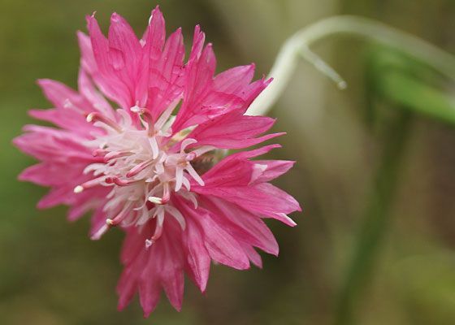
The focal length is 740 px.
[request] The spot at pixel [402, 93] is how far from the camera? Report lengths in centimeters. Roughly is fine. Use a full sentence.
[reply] Relative to the camera, the spot at pixel [402, 93] sits at a depth of 12 cm.
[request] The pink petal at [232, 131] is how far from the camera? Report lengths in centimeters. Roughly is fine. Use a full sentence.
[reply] Relative to the camera, the pink petal at [232, 131] sits at a depth of 9 cm.
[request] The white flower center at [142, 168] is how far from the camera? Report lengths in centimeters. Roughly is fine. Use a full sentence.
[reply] Relative to the camera, the white flower center at [142, 168] sits at a depth of 10 cm.
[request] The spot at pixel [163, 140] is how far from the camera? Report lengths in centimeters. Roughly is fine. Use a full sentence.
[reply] Relative to the camera, the spot at pixel [163, 140] sits at a depth of 10 cm.
